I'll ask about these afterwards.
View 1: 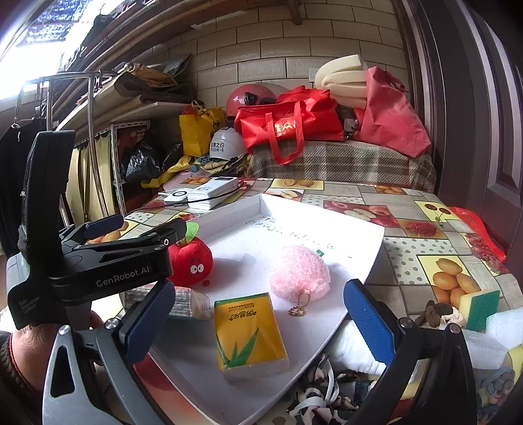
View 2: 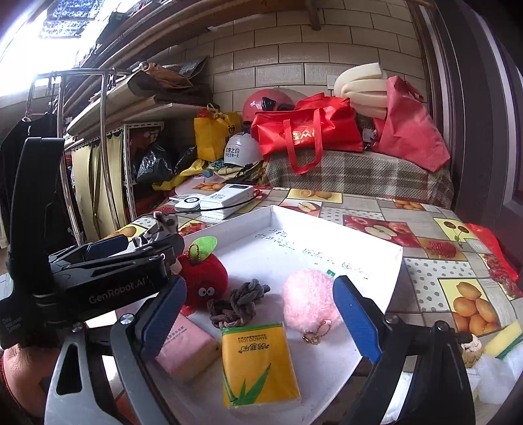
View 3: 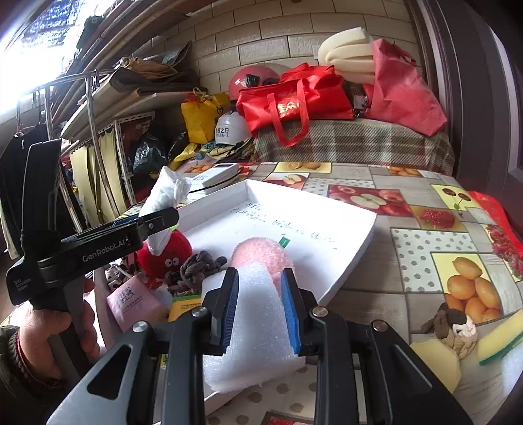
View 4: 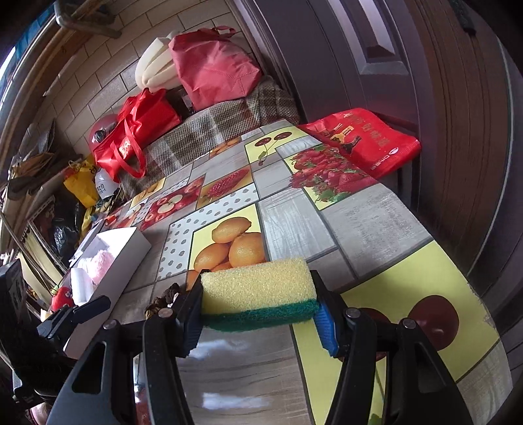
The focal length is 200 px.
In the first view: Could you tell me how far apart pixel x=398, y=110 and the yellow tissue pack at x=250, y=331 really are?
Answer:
Around 78.9 cm, point to point.
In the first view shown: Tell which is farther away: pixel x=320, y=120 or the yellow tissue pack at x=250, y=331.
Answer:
The more distant is pixel x=320, y=120.
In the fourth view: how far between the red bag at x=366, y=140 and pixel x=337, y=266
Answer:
Best guess: 45.4 cm.
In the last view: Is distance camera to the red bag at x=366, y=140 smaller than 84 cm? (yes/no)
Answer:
Yes.
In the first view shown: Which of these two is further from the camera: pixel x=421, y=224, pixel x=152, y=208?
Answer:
Pixel x=152, y=208 is further.
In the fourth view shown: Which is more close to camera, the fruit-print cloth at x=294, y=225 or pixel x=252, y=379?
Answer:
The closer one is pixel x=252, y=379.
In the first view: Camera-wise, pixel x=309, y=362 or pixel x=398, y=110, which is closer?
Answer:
Pixel x=309, y=362 is nearer the lens.
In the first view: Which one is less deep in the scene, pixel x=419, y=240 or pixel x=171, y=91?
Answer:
The nearer one is pixel x=419, y=240.
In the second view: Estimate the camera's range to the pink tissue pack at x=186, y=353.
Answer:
Somewhere near 12.3 cm.
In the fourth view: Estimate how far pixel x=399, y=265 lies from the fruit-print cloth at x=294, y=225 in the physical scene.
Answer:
Estimated: 10.7 cm.
